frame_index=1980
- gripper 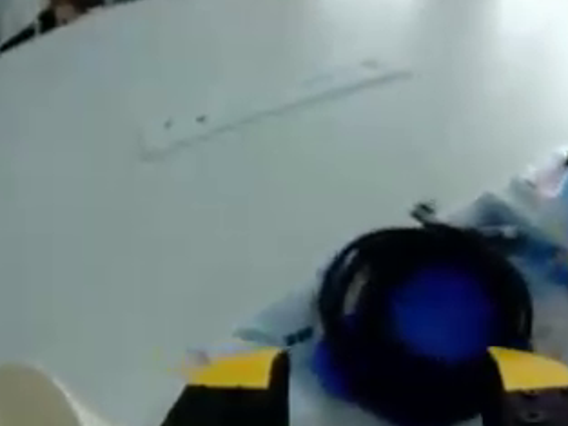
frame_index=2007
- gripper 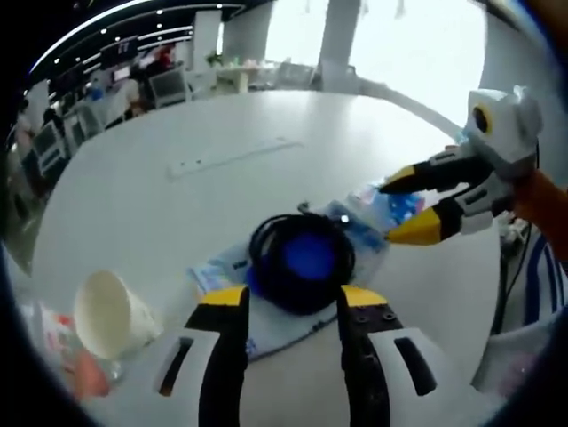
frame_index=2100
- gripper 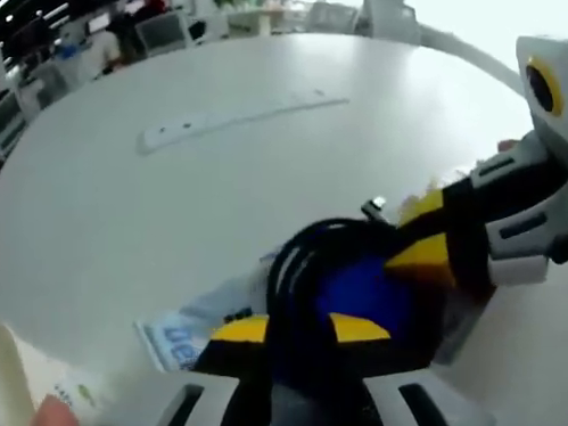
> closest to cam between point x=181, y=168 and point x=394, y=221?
point x=394, y=221
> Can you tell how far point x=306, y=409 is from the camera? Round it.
4 inches
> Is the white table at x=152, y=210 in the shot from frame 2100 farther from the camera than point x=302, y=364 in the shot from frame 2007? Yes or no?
yes
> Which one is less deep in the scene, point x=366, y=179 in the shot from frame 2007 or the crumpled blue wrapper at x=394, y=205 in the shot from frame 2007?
the crumpled blue wrapper at x=394, y=205 in the shot from frame 2007
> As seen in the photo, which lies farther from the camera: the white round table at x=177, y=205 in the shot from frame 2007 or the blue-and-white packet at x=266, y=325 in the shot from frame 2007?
the white round table
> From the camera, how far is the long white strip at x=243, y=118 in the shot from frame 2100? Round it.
11 inches
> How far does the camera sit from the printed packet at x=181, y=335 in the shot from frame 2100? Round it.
4 inches
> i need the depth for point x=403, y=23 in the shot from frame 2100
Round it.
37 inches
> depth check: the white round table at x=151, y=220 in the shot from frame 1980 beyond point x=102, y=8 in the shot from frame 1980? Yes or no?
no
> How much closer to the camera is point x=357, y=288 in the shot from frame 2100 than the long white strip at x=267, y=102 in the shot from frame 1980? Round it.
9 inches
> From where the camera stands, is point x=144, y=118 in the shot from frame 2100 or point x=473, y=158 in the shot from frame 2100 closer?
point x=473, y=158 in the shot from frame 2100
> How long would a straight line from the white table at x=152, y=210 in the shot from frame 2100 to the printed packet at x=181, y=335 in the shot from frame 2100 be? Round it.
5 inches
